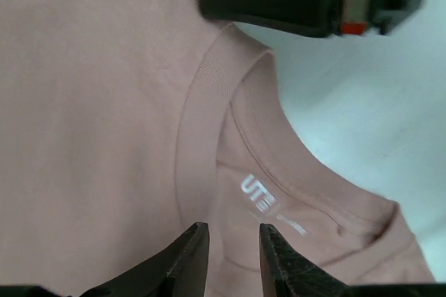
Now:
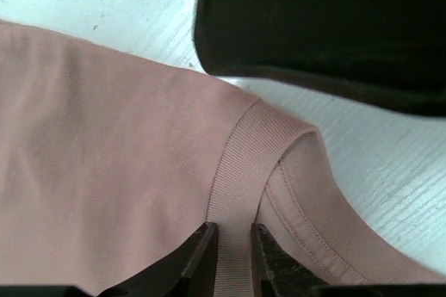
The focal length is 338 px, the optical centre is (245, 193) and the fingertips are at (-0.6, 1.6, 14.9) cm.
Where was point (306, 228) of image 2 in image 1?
[258, 140]
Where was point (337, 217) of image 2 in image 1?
[280, 131]
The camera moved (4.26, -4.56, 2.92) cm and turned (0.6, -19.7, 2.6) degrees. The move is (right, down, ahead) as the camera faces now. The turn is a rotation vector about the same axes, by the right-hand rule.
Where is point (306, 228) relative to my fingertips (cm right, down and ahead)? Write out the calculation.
Match in image 1: (258, 140)
Lens distortion: small
Corrected for the turn = (258, 140) rotated by (-0.6, 19.7, -2.6) degrees = (378, 136)
Parallax in y = 136 − 228 = -92 px
Pixels from centre = 136 − 193 = -57 px
Depth = (focal length × move down − pixels from centre × move ahead) ÷ parallax = (338 × (-4.56) − (-57) × 2.92) ÷ (-92) = (-1541.28 − (-166.44)) ÷ (-92) = -1374.84 ÷ (-92) = 14.9 cm
Right of the camera = (x − centre x) × depth ÷ focal length = (306 − 245) × 14.9 ÷ 338 = 2.7 cm
Down from the camera = (y − centre y) × depth ÷ focal length = (228 − 193) × 14.9 ÷ 338 = 1.5 cm
Offset = (right, down, depth) − fingertips = (2.7, 1.5, 14.9) − (-0.6, 1.6, 14.9) = (3.3, -0.1, 0.0) cm
Would closing now pinch that exact spot? maybe
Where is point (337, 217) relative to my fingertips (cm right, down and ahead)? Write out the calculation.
Match in image 1: (280, 131)
Lens distortion: small
Corrected for the turn = (280, 131) rotated by (-0.6, 19.7, -2.6) degrees = (404, 124)
Parallax in y = 124 − 217 = -93 px
Pixels from centre = 124 − 193 = -69 px
Depth = (focal length × move down − pixels from centre × move ahead) ÷ parallax = (338 × (-4.56) − (-69) × 2.92) ÷ (-93) = (-1541.28 − (-201.48)) ÷ (-93) = -1339.8 ÷ (-93) = 14.4 cm
Right of the camera = (x − centre x) × depth ÷ focal length = (337 − 245) × 14.4 ÷ 338 = 3.9 cm
Down from the camera = (y − centre y) × depth ÷ focal length = (217 − 193) × 14.4 ÷ 338 = 1.0 cm
Offset = (right, down, depth) − fingertips = (3.9, 1.0, 14.4) − (-0.6, 1.6, 14.9) = (4.5, -0.6, -0.5) cm
Would closing now pinch that exact spot? maybe
